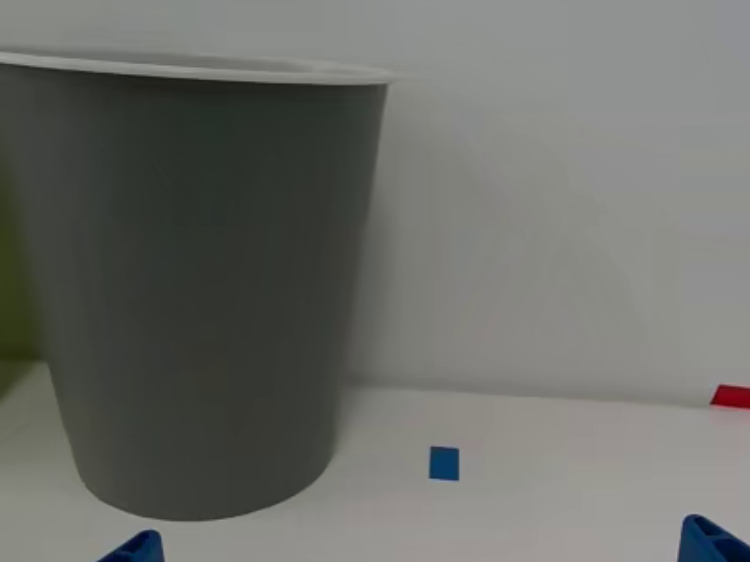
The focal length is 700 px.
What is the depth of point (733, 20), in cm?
43.6
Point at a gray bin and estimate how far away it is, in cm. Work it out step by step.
Location: (194, 305)
Endpoints: (32, 283), (354, 296)
Apparent span = sqrt((354 - 32)^2 + (296 - 283)^2) = 322 px
Actual span ≈ 15.9 cm
Depth = focal length * actual span / apparent span = 700 * 15.9 / 322 = 34.6 cm
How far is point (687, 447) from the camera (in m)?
0.49
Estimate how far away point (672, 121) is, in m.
0.46
